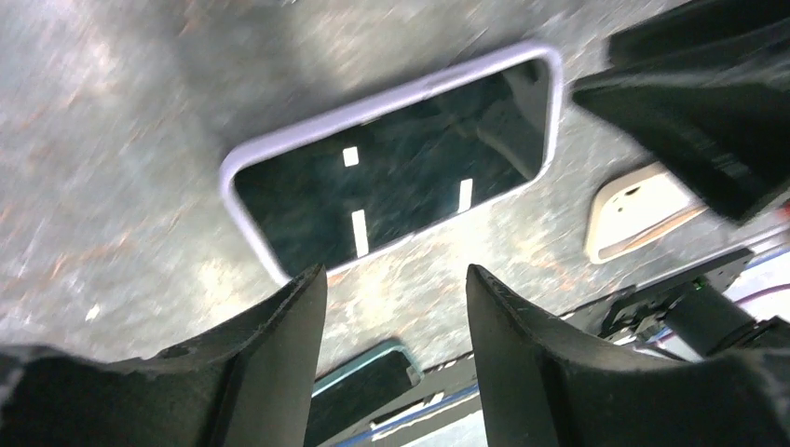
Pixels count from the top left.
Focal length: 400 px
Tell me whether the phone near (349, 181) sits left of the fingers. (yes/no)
yes
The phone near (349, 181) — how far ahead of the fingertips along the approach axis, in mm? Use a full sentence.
The phone near (349, 181) lies ahead of the gripper tips, along the gripper axis, by 41 mm.
